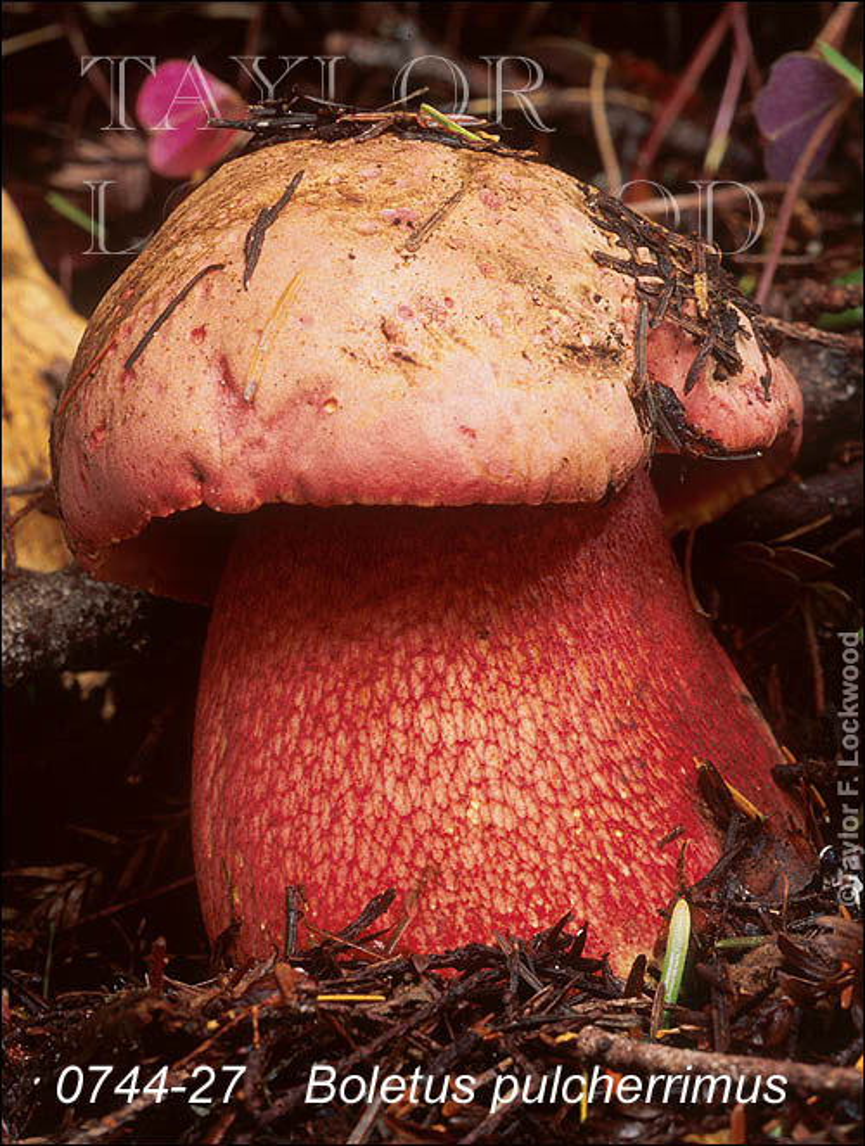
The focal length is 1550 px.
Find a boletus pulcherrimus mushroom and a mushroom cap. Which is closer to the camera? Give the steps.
Boletus pulcherrimus mushroom: at (428, 531), depth ≈ 28.3 cm
Mushroom cap: at (365, 355), depth ≈ 25.0 cm
Compare the depths: 25.0 < 28.3
Closer to the camera: mushroom cap
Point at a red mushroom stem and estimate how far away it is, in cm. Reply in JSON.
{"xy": [462, 723], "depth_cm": 27.8}
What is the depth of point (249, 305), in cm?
25.7
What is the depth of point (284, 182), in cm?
27.5
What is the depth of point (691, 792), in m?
0.288
